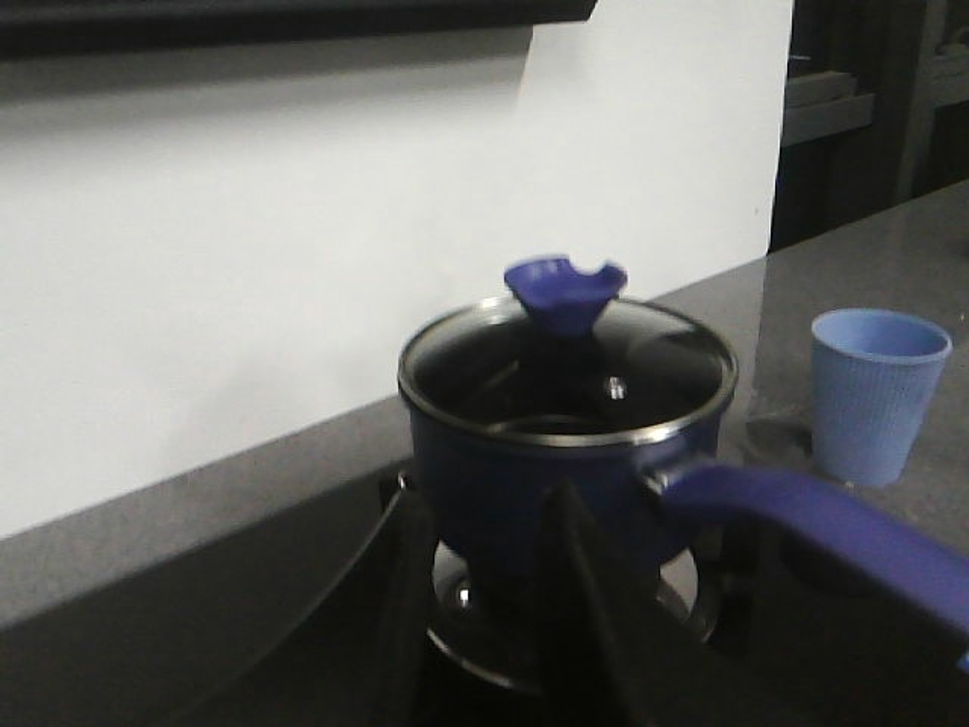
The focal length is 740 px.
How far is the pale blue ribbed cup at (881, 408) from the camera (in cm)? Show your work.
Physical size ≈ 11.8 cm
Edge pixels: (881, 311), (881, 485)
Apparent size = 485 − 311 = 174 px
Depth = focal length × physical size / apparent size = 740 × 11.8 / 174 = 50.2 cm
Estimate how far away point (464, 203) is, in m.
0.606
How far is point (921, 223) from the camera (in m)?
1.051
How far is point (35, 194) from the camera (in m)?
0.423
